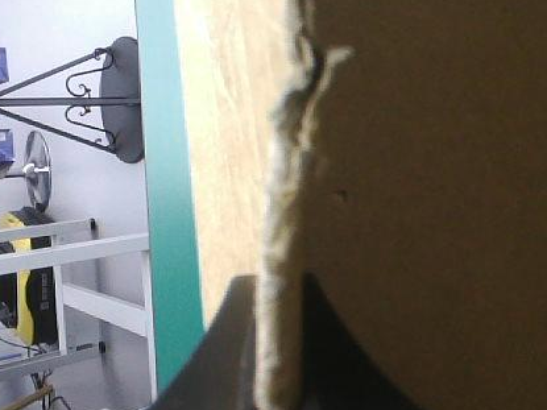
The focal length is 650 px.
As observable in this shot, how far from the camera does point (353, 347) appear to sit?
0.091 m

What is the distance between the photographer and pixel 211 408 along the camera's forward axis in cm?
7.8

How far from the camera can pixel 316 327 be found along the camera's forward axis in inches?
3.80

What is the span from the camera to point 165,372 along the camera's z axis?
0.591 metres

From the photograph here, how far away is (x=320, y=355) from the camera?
89mm

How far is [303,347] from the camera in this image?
9.1 cm

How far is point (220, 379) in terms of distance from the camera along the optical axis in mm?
84

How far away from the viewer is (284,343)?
0.292 feet
